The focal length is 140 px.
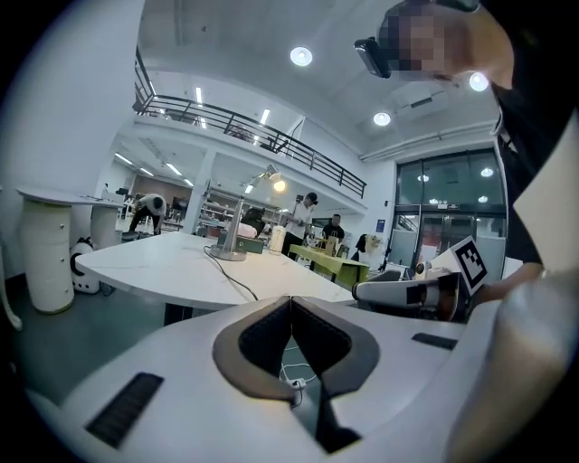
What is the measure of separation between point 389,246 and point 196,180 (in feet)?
18.626

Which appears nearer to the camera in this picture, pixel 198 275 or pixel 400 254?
pixel 198 275

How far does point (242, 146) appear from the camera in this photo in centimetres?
277.6

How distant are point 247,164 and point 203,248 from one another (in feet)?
10.458

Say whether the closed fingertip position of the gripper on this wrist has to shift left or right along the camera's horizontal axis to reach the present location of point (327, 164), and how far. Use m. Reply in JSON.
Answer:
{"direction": "right", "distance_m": 1.244}

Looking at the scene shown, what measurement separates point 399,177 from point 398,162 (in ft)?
2.024

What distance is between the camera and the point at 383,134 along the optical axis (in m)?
3.840

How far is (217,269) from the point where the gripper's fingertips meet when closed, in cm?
32.3

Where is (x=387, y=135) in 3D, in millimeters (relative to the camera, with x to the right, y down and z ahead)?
(3613, -3543, 3782)

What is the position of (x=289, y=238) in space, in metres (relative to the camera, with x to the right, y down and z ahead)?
(0.009, 0.129, 2.456)

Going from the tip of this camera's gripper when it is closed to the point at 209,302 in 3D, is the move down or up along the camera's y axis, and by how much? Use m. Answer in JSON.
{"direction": "down", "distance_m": 0.064}

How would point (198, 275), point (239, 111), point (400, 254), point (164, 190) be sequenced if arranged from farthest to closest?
point (164, 190), point (239, 111), point (400, 254), point (198, 275)

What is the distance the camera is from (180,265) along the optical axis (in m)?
0.292

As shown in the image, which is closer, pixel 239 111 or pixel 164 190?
pixel 239 111

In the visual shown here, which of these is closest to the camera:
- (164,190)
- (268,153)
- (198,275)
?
(198,275)

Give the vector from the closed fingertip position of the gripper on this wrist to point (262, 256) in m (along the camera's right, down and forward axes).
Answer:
(-0.147, 0.079, 0.590)

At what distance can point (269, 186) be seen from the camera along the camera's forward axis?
4550 millimetres

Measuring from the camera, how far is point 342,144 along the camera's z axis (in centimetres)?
452.3

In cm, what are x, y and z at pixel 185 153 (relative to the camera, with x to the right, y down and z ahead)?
(-293.6, -221.7, 303.0)

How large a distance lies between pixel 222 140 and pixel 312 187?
8.557ft

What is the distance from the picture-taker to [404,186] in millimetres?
3803

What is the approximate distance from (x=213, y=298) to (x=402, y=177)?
595.6 centimetres

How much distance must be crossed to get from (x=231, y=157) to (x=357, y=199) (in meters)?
4.223

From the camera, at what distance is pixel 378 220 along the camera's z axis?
4.301 meters

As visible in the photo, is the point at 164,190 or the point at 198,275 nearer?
the point at 198,275

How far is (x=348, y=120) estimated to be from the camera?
410.1 centimetres

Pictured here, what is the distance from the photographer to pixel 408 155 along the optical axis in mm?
3444
